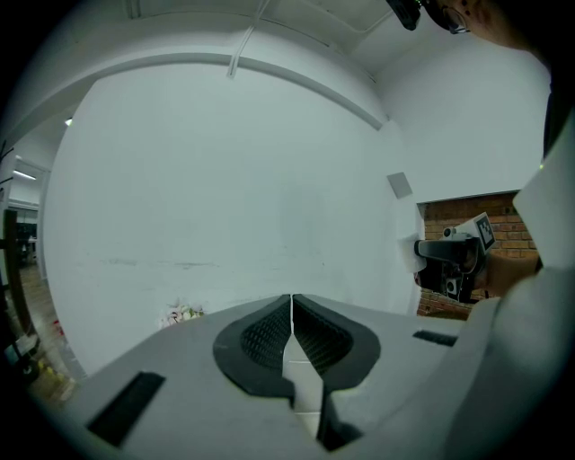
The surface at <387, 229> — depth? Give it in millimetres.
928 millimetres
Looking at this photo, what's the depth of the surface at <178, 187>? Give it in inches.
16.3 inches
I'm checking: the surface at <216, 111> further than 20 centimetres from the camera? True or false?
true
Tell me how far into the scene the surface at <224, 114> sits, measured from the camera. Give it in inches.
18.8 inches
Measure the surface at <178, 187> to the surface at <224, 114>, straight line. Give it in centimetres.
39.4 centimetres
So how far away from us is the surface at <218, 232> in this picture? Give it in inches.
18.6 inches
